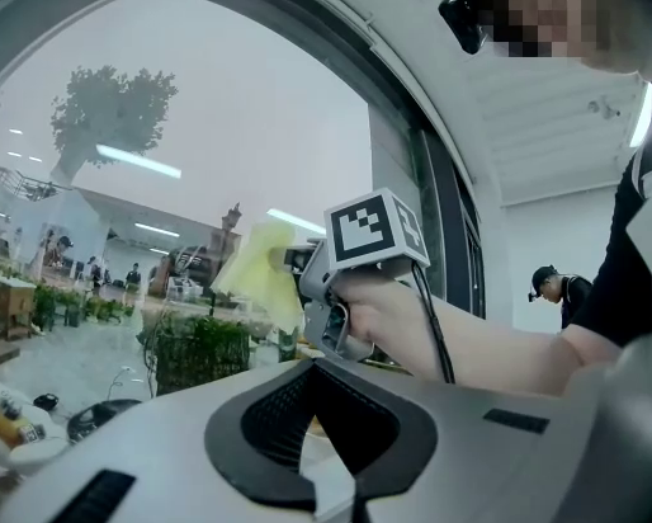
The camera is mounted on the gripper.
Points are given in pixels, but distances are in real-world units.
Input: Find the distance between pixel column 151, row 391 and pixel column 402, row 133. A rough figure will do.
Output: 72 inches
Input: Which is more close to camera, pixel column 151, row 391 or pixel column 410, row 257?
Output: pixel column 410, row 257
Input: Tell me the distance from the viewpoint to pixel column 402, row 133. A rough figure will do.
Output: 47 inches
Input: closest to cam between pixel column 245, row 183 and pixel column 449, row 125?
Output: pixel column 245, row 183
